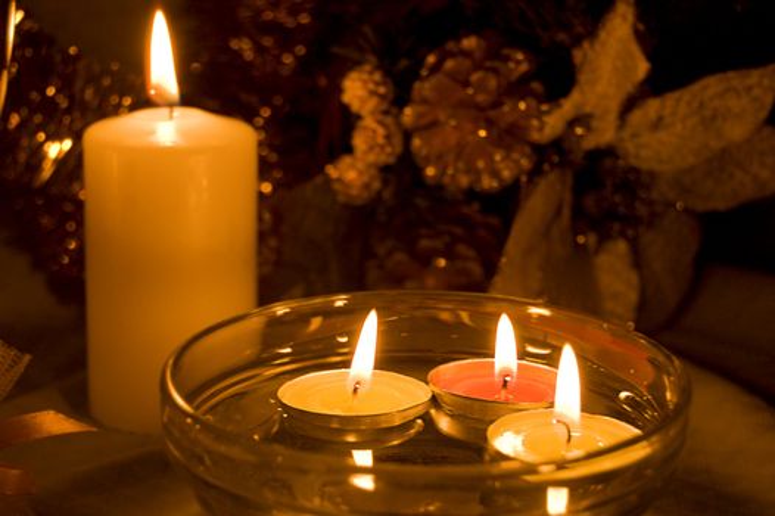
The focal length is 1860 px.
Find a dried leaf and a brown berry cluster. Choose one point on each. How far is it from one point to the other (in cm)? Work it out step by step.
Dried leaf: at (547, 249), depth ≈ 67.0 cm
Brown berry cluster: at (367, 136), depth ≈ 66.2 cm
Gap in the image plane ≈ 7.6 cm
Depth gap = 67.0 - 66.2 = 0.8 cm
Straight-line distance = sqrt(gap in the image plane^2 + depth gap^2) = sqrt(7.6^2 + 0.8^2) = 7.6 cm
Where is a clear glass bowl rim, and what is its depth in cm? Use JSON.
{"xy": [422, 468], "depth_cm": 47.0}
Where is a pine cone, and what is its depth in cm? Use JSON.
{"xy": [473, 117], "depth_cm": 65.0}
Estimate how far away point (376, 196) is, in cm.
68.7
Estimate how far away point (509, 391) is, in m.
0.573
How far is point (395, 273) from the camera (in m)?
0.672
